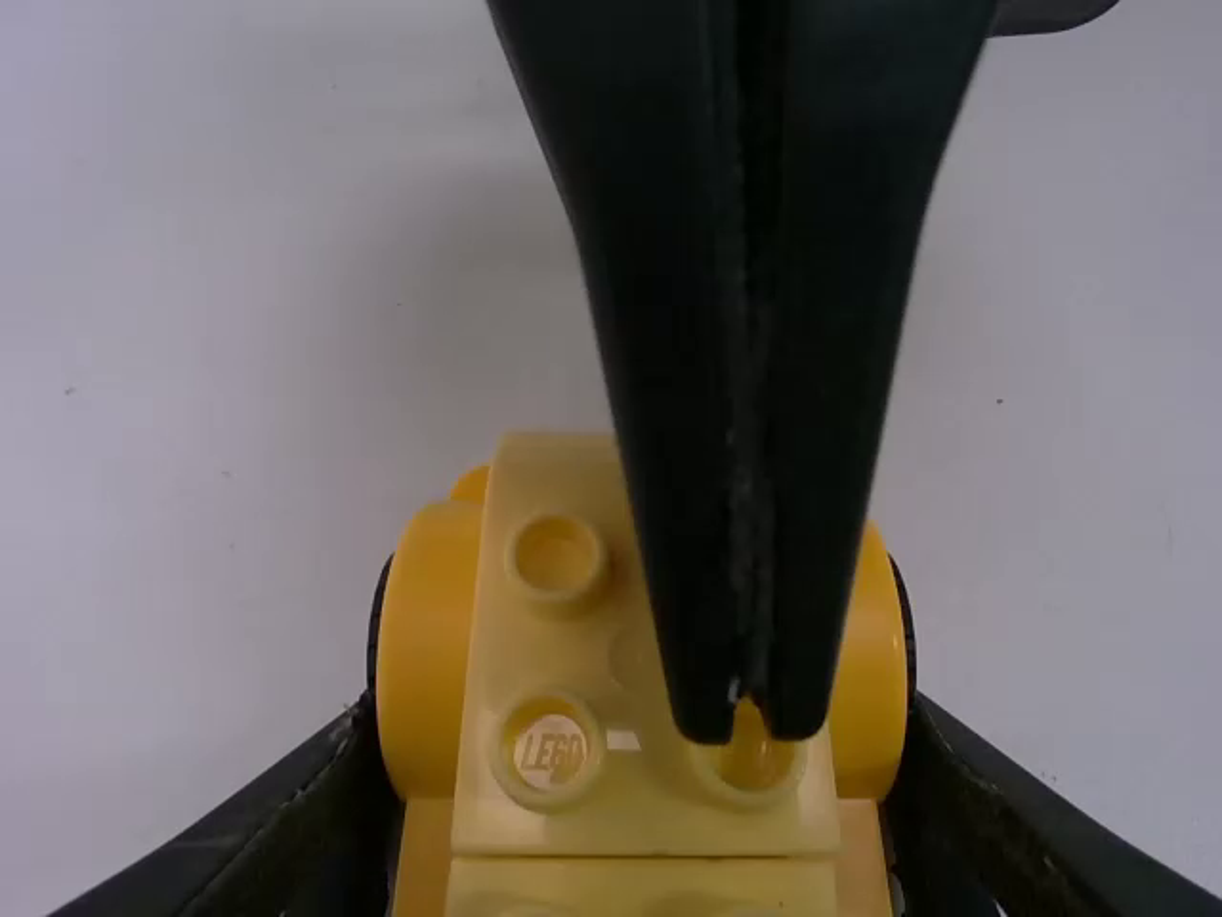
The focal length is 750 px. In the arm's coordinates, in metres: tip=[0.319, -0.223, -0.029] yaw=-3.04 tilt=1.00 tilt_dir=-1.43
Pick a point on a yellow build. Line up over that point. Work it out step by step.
Yellow build: at (545, 772)
Going straight down, the gripper lands at: (631, 736)
Error right in the picture ≈ -0.005 m
Error up in the picture ≈ -0.010 m
Picture right, in the arm's axes = (cos(yaw), sin(yaw)) = (cos(-3.04), sin(-3.04)) = (-0.995, -0.101)
Picture up, in the arm's axes = (-sin(yaw), cos(yaw)) = (0.101, -0.995)
Move = error right × picture right + error up × picture up = -0.005 × (-0.995, -0.101) + (-0.010) × (0.101, -0.995) = (0.004, 0.010) m
New position = tip + move = (0.319, -0.223) + (0.004, 0.010) = (0.323, -0.213) m
Length of the move = √(0.004² + 0.010²) = 0.011 m
Lined up before moving (within 0.02 m)? 0.011 < 0.02, so yes
